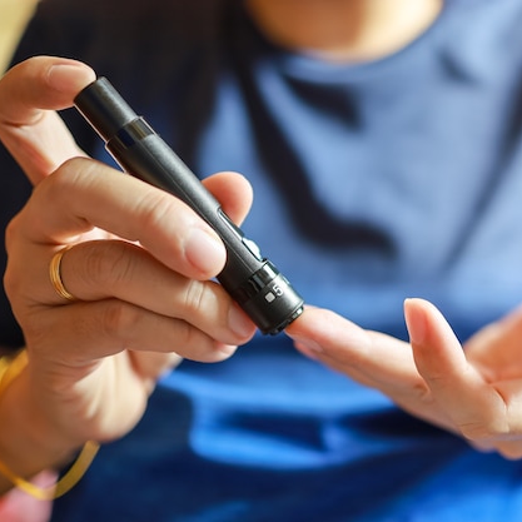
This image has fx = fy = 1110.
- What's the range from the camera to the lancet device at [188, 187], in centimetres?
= 32.6
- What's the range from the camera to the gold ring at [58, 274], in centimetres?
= 33.2
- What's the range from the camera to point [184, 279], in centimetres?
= 32.5
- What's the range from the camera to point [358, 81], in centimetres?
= 47.9
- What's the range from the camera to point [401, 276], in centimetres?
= 45.2
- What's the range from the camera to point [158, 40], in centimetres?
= 49.4
